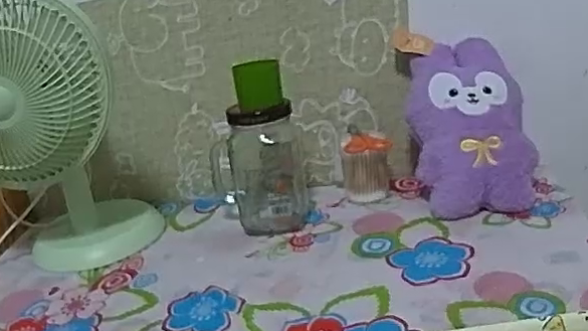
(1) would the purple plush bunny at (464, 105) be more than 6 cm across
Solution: Yes
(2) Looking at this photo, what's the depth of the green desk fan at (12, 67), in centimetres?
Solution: 50.6 cm
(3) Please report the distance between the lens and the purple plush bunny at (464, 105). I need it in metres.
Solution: 0.668 m
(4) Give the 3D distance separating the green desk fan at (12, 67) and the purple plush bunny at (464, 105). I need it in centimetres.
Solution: 47.1 cm
